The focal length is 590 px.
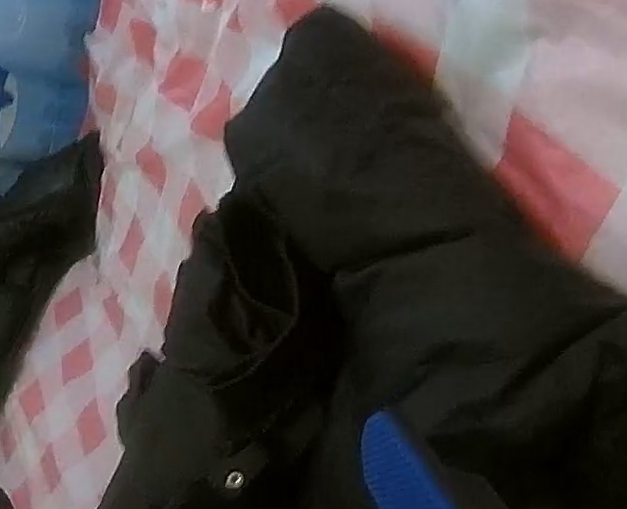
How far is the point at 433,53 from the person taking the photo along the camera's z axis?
230mm

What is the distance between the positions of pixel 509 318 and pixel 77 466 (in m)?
0.649

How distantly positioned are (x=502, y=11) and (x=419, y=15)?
52 millimetres

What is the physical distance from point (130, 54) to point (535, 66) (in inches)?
22.42

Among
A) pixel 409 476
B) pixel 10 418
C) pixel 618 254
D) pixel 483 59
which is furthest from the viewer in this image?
pixel 10 418

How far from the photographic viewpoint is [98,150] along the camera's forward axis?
0.799 metres

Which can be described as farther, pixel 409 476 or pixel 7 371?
pixel 7 371

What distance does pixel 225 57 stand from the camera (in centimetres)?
45.4

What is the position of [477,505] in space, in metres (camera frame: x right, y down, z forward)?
(0.028, 0.039, 0.087)

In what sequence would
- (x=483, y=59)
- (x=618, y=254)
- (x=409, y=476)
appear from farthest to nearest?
1. (x=483, y=59)
2. (x=618, y=254)
3. (x=409, y=476)

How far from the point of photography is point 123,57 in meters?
0.666

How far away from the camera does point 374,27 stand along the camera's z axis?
0.267 m

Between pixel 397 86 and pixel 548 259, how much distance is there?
8.4cm

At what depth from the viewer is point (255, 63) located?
1.335 feet

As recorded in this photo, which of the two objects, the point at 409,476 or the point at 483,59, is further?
the point at 483,59

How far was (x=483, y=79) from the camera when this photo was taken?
0.672ft

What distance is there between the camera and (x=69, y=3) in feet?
2.575

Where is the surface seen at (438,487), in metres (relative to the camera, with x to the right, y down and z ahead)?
(0.022, 0.037, 0.092)

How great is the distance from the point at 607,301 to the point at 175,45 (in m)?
0.509

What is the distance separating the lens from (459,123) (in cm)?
21.7

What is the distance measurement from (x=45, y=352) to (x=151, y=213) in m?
0.319

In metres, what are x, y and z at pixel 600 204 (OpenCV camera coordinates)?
(0.085, -0.014, 0.159)

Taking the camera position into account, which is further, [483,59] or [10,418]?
[10,418]
